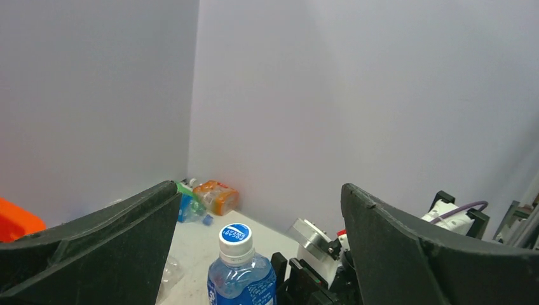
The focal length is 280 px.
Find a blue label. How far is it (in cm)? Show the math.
Position in the image: (236, 232)
Endpoints: (222, 232), (249, 232)
Apparent size = 249 − 222 = 27 px
Physical size ≈ 2.4 cm
Depth = focal length × physical size ÷ apparent size = 280 × 2.4 ÷ 27 = 24.9 cm
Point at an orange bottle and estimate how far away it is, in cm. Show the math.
Position in the image: (218, 196)
Endpoints: (194, 187), (235, 206)
Apparent size = √((235 − 194)² + (206 − 187)²) = 45 px
Physical size ≈ 16.4 cm
Depth = focal length × physical size ÷ apparent size = 280 × 16.4 ÷ 45 = 102.0 cm
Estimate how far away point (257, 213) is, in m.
1.026
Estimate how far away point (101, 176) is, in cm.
79.0
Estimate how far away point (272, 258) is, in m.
0.346
